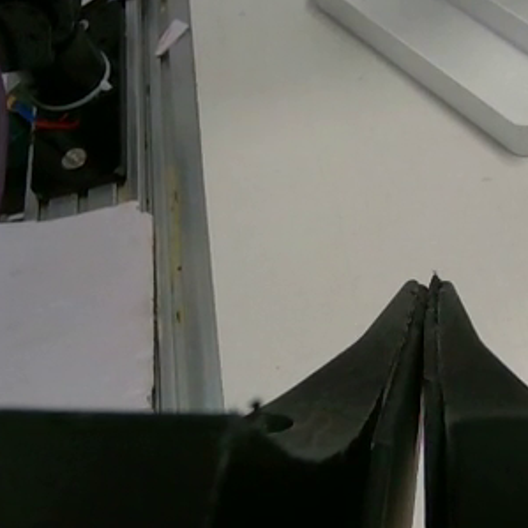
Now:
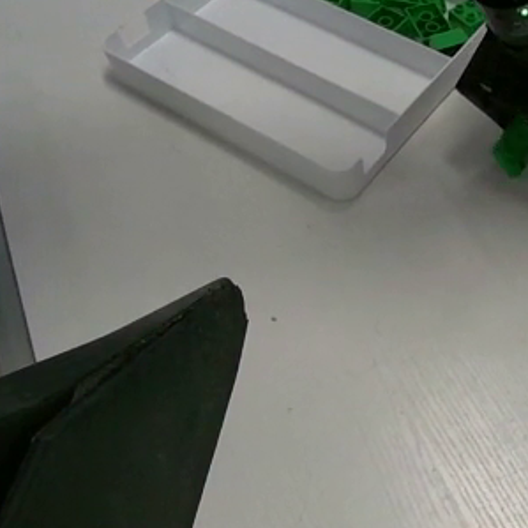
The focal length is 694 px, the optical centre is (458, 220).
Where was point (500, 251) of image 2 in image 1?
out of view
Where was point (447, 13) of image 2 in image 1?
out of view
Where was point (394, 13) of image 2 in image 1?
out of view
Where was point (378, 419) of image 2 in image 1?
hidden
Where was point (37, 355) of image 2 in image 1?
[214, 271]
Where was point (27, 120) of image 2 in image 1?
[233, 38]
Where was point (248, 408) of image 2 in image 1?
hidden
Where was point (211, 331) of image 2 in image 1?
on the gripper
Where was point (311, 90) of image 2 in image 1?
[507, 31]
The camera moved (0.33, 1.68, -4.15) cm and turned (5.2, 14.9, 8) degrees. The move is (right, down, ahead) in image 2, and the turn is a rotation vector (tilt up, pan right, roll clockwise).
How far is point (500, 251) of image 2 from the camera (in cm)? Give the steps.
Same point in image 1: out of view, so can't triangulate
Depth ≈ 52.8 cm
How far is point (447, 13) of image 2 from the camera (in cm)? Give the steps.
Same point in image 1: out of view, so can't triangulate
Depth ≈ 67.1 cm
